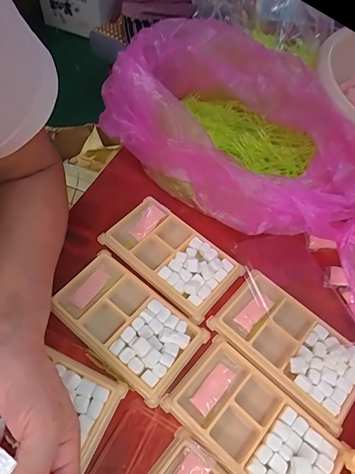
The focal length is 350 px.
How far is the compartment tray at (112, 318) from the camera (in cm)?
32.1
